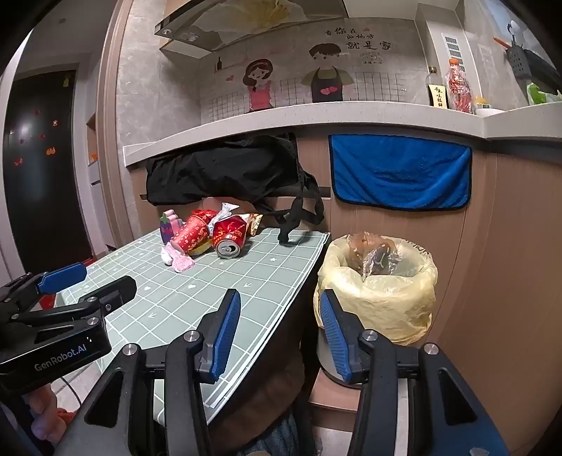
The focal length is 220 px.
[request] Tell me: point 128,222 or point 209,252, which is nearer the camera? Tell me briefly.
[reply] The nearer one is point 209,252.
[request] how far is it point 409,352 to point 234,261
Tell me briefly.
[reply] Around 41.8 centimetres.
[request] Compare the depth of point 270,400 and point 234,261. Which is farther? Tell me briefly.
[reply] The farther one is point 234,261.
